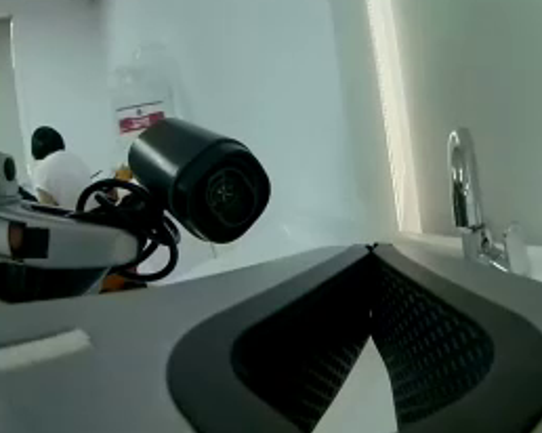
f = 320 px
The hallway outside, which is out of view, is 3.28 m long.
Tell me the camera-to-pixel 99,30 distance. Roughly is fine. 124 inches.
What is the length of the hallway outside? 3.28 m
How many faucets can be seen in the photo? There is one faucet.
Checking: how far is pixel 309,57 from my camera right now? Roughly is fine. 23 inches.
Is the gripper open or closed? Its fingertips are closed.
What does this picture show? A gripper with dark textured finger pads is in the foreground, with a dark cylindrical device, a looped black cord, a shiny metal faucet and a person in a white top beyond it.
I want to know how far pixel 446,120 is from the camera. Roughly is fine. 20 inches.
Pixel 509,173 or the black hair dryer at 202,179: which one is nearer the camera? The black hair dryer at 202,179.
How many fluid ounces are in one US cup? 8 fluid ounces
